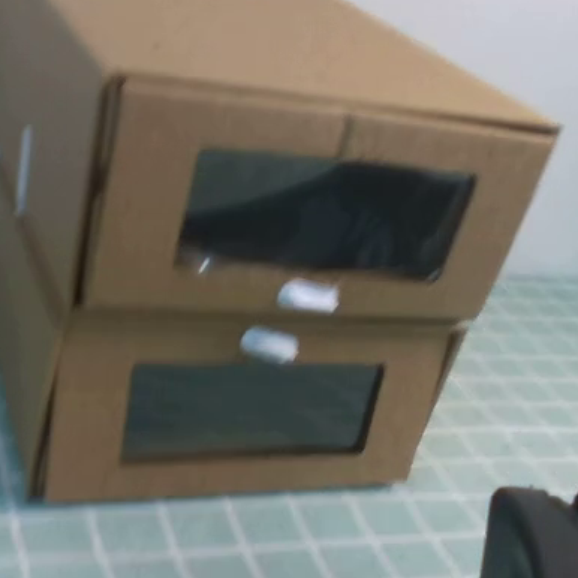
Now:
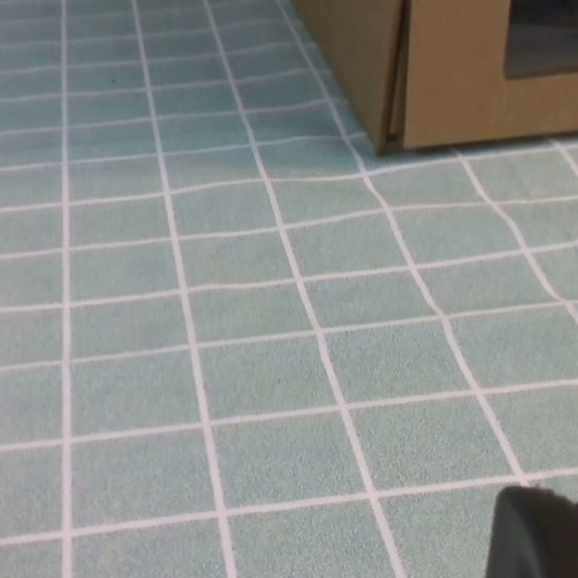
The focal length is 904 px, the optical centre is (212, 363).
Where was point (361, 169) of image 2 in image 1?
[11, 513]
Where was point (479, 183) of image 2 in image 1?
[98, 537]
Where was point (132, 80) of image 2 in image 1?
out of view
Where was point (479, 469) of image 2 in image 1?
out of view
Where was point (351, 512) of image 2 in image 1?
out of view
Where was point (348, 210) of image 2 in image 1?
out of view
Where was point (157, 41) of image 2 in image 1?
out of view
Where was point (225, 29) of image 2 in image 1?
out of view
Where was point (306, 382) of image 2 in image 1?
out of view
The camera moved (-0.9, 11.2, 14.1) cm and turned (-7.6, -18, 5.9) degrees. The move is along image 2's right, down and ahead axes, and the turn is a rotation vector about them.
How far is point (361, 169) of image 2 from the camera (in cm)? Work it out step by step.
Match in image 1: (11, 513)
Lens distortion: small
Corrected for the turn = (11, 513) rotated by (7.6, 18, -5.9) degrees = (309, 394)
Shift in y = 394 - 169 = 225 px
Pixels from centre = 394 - 363 = 31 px
Depth = (focal length × move down - pixels from centre × move ahead) / shift = (904 × 11.2 - 31 × 14.1) / 225 = (10124.8 - 437.1) / 225 = 9687.7 / 225 = 43.1 cm
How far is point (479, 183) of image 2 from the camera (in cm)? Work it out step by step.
Match in image 1: (98, 537)
Lens distortion: small
Corrected for the turn = (98, 537) rotated by (7.6, 18, -5.9) degrees = (396, 412)
Shift in y = 412 - 183 = 229 px
Pixels from centre = 412 - 363 = 49 px
Depth = (focal length × move down - pixels from centre × move ahead) / shift = (904 × 11.2 - 49 × 14.1) / 229 = (10124.8 - 690.9) / 229 = 9433.9 / 229 = 41.2 cm
